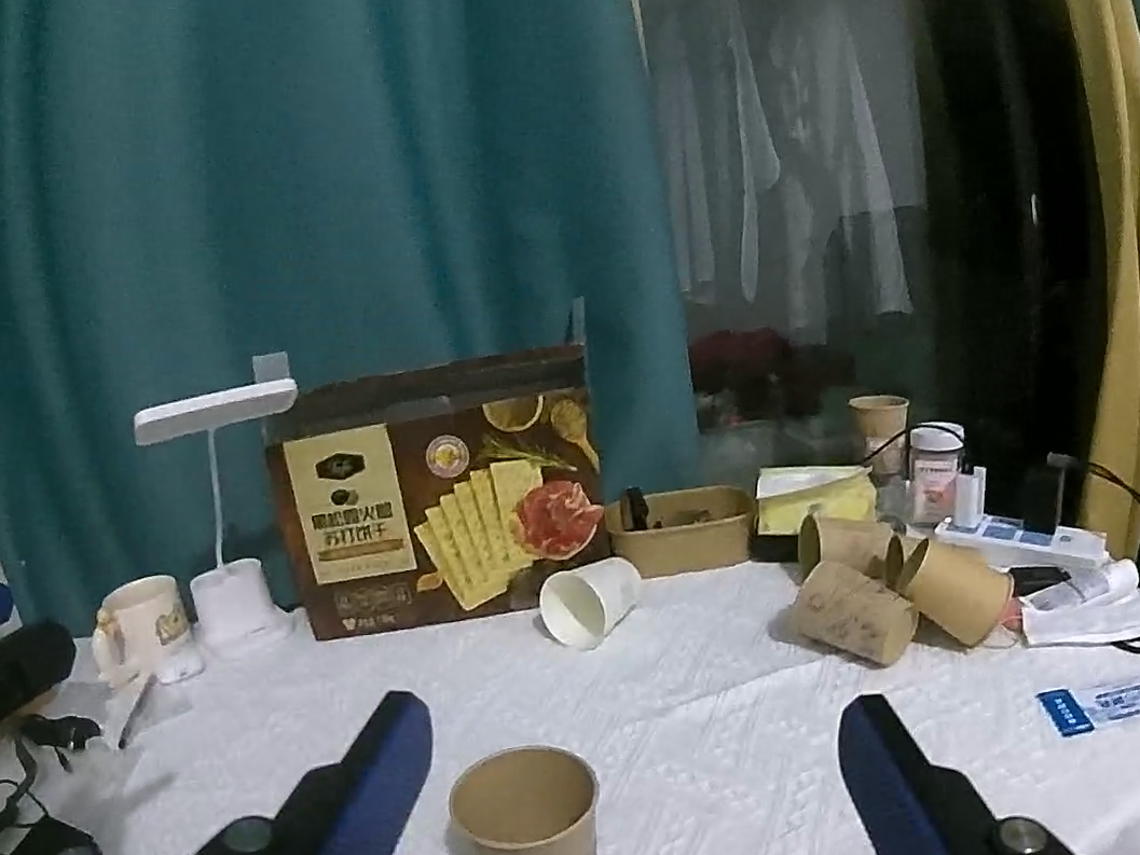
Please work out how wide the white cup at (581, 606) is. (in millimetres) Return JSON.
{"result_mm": 93}
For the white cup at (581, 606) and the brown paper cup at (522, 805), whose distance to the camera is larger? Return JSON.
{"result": "white cup"}
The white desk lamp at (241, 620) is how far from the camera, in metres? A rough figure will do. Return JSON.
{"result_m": 0.64}
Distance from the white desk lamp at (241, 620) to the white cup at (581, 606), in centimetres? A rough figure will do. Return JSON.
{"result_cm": 39}
